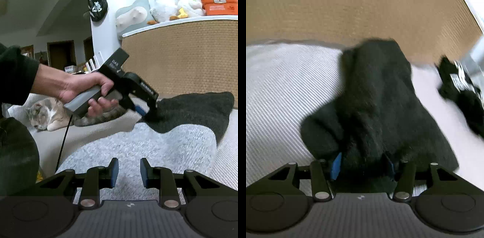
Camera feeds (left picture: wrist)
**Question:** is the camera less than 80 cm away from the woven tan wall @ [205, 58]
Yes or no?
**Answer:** yes

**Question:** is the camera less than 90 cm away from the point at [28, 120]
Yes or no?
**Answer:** yes

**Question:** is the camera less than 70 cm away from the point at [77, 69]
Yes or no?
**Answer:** no

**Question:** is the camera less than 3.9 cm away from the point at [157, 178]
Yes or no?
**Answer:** no

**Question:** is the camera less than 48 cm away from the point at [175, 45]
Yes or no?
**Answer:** no

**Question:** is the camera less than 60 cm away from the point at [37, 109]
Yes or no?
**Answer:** yes

